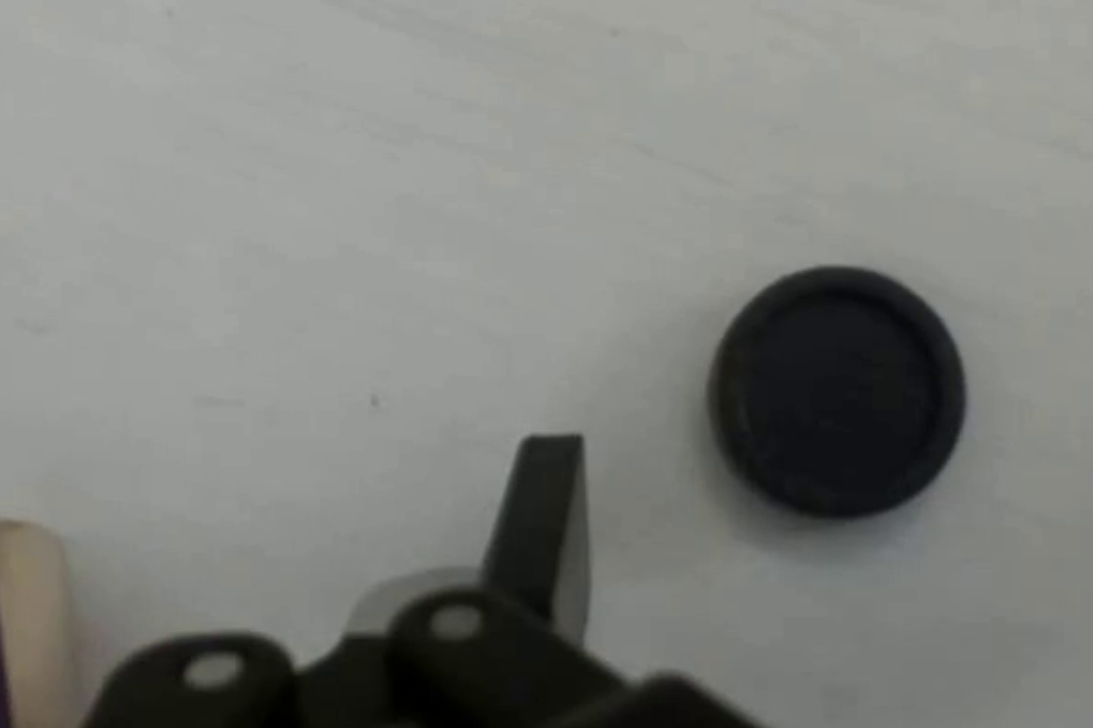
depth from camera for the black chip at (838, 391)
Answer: 167 millimeters
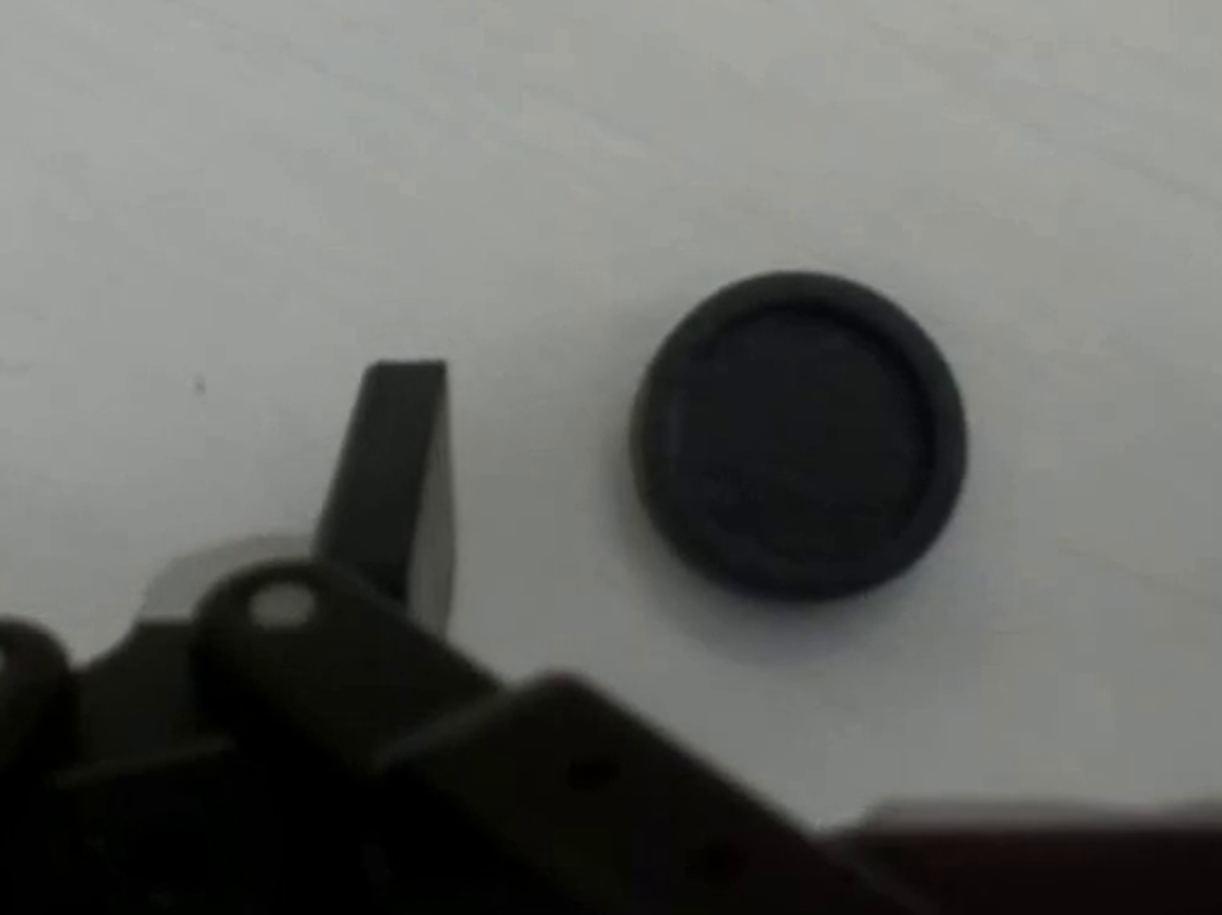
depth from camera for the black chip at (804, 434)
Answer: 167 millimeters
